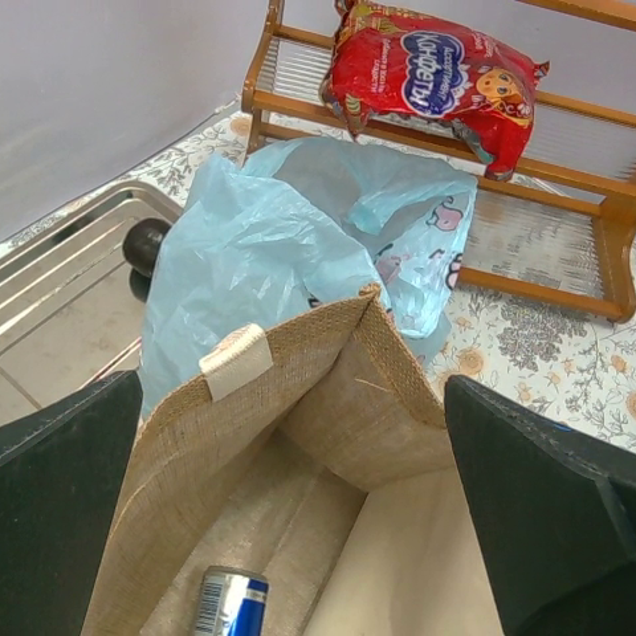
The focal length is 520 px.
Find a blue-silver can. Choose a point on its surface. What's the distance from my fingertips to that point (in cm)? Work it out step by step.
Where the fingertips would meet: pixel (290, 385), depth ≈ 14.9 cm
Blue-silver can: pixel (233, 595), depth ≈ 38.1 cm
Forward = object depth − fingertip depth = 38.1 − 14.9 = 23.2 cm
Right of the fingertips ≈ -4.4 cm
Down from the fingertips ≈ 18.3 cm
Total distance = √(forward² + right² + down²) = √(23.2² + (-4.4)² + 18.3²) = 29.9 cm
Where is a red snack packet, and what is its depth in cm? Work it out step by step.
Pixel: (404, 62)
Edges: (333, 57), (532, 119)
Span in pixels = √((532 − 333)² + (119 − 57)²) = 208 px
Actual span ≈ 18.9 cm
Distance = focal length × actual span ÷ span in pixels = 520 × 18.9 ÷ 208 = 47.2 cm
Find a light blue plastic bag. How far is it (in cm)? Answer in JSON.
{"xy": [319, 219], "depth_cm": 40.2}
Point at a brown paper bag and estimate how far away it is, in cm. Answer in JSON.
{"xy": [313, 480], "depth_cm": 47.9}
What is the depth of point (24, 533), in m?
0.088
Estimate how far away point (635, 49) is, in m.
0.549
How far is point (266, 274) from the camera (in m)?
0.406
